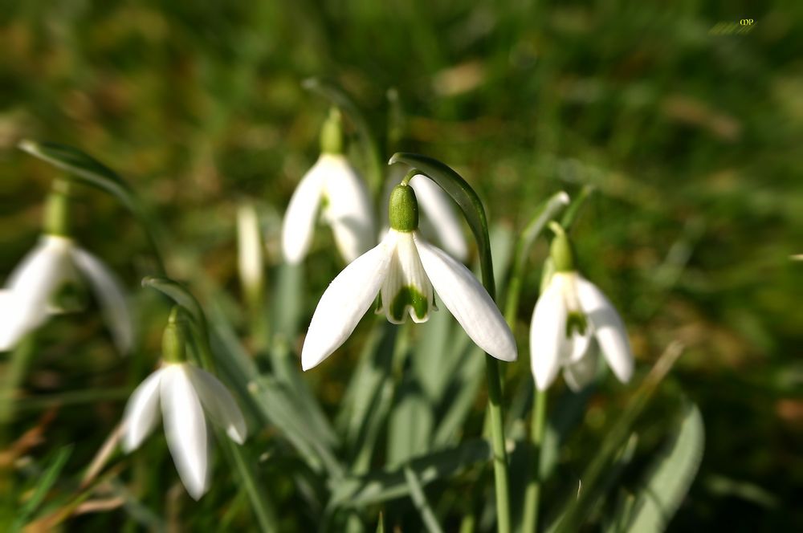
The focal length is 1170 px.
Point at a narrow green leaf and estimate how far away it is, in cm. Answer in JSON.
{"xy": [397, 479], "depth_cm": 19.6}
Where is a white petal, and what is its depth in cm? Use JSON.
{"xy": [185, 428], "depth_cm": 17.4}
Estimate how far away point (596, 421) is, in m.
0.26
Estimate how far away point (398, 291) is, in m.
0.17
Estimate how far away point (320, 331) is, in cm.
15.9
